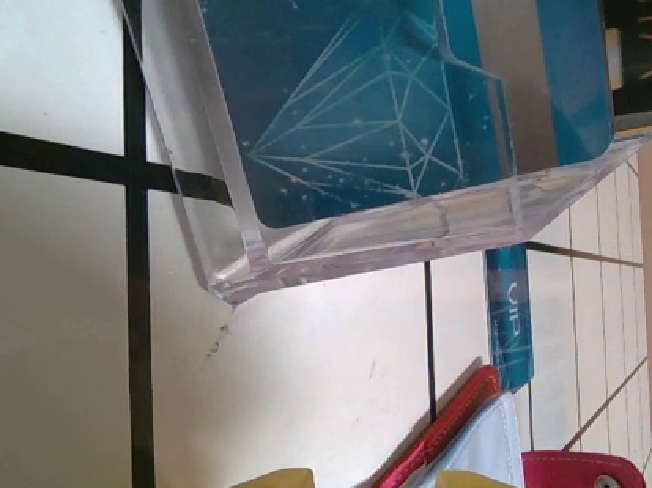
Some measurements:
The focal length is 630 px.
> What's the distance to the point at (572, 142) from the camera position?
From where the picture was taken, the point at (572, 142) is about 3.4 inches away.
> Is the point at (51, 417) nearer the camera than the point at (646, 167) is?
yes
> depth of the point at (556, 241)
In camera coordinates, the point at (556, 241) has a depth of 12.2 inches.
> I want to know how far the point at (285, 24) is from the camera.
The picture puts the point at (285, 24) at a depth of 3.4 inches.
> depth from camera for the point at (44, 284)
In camera coordinates, the point at (44, 284) has a depth of 3.0 inches.
> Determine the distance from the point at (44, 284) to the point at (572, 142).
The distance from the point at (44, 284) to the point at (572, 142) is 2.8 inches.
